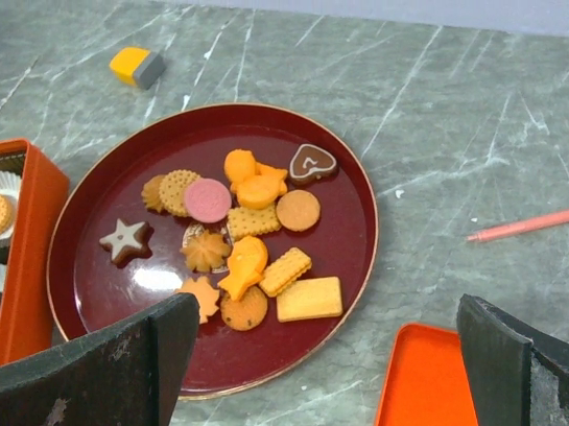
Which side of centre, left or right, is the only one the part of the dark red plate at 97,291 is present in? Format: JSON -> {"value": "left"}
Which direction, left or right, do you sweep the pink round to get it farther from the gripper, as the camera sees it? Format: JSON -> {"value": "left"}
